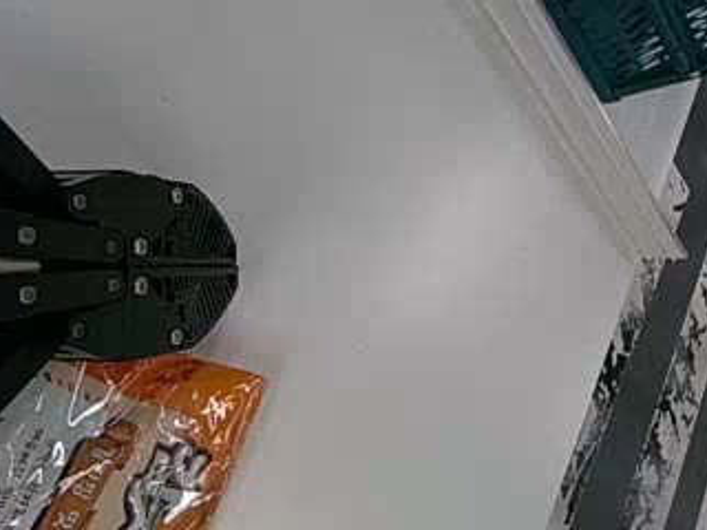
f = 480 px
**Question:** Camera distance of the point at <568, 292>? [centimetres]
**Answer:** 36.5

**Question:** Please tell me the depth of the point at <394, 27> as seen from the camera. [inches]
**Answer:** 10.8

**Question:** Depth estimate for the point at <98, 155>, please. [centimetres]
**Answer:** 20.1

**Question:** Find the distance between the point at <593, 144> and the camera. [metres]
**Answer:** 0.343

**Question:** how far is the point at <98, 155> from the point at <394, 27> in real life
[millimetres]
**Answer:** 174

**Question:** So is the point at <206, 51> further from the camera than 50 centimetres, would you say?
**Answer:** no

